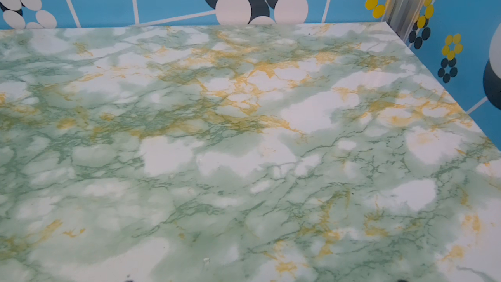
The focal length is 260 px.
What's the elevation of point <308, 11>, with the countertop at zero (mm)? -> 0 millimeters
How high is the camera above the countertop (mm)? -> 174 millimeters
